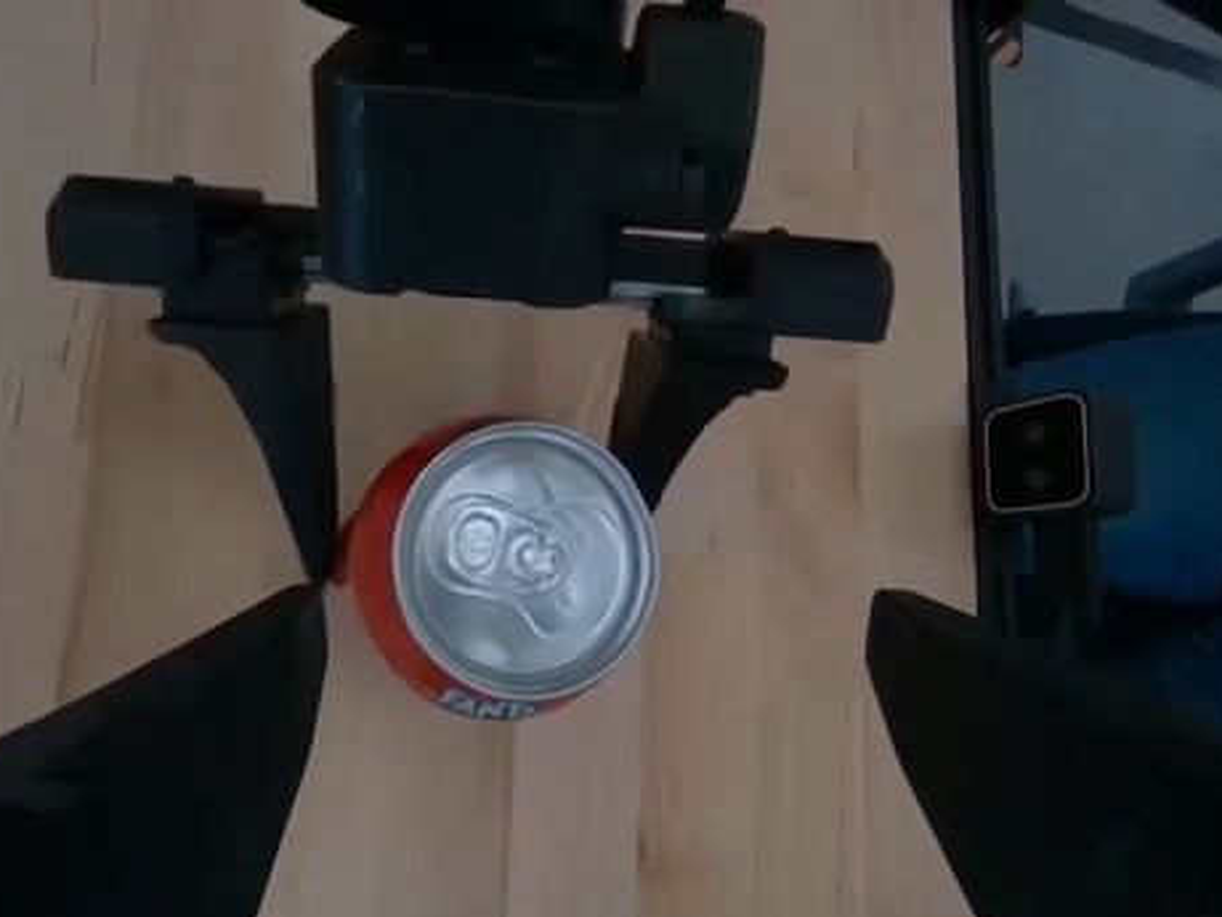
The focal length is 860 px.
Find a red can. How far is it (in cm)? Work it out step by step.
Pixel: (500, 543)
Edge pixels: (378, 647), (630, 479)
Size in the image = √((630 - 378)² + (647 - 479)²) = 303 px
Physical size ≈ 6.1 cm
Distance from the camera = focal length × physical size / size in the image = 860 × 6.1 / 303 = 17.3 cm
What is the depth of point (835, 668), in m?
0.328
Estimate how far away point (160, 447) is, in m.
0.265
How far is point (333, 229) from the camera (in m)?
0.146
